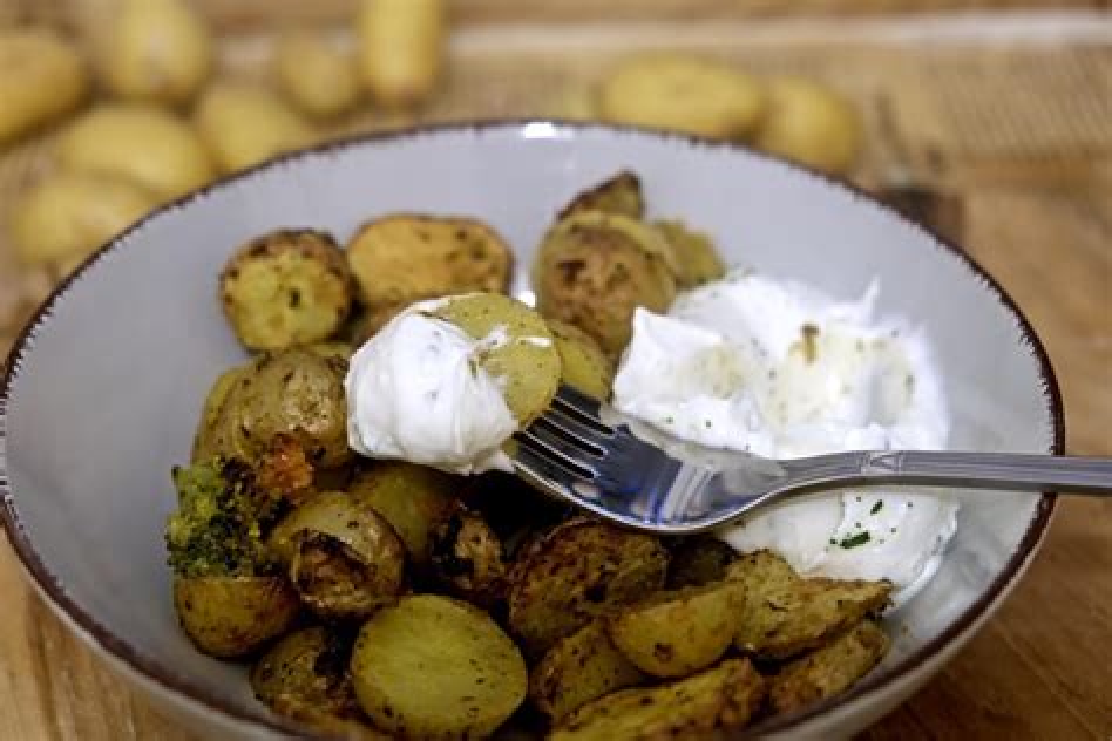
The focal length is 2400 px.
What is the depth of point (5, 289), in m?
0.671
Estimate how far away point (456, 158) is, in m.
0.615
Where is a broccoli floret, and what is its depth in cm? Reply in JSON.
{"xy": [219, 521], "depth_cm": 50.7}
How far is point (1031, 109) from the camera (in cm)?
76.6
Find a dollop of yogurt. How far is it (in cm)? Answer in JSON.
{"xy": [798, 411], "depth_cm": 56.5}
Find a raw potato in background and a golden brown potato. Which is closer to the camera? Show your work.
Raw potato in background: pixel (137, 148), depth ≈ 70.2 cm
Golden brown potato: pixel (425, 259), depth ≈ 58.2 cm
Depths: 58.2 < 70.2
Answer: golden brown potato
